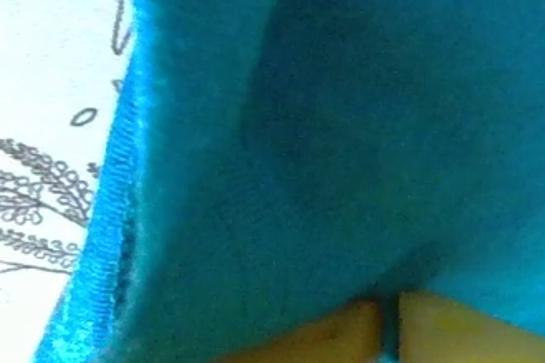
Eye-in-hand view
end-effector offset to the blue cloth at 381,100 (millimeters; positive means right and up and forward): +0, +38, -3
